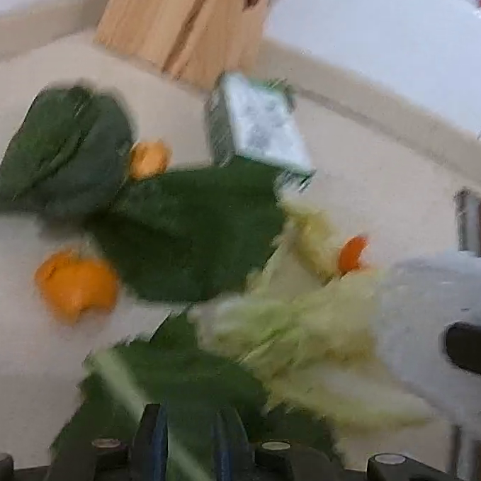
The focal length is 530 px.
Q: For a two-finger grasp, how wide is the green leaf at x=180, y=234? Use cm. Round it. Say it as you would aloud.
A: ten centimetres
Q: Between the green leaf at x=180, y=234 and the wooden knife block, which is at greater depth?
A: the wooden knife block
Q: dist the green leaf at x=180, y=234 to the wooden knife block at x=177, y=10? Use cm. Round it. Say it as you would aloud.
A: twenty-seven centimetres
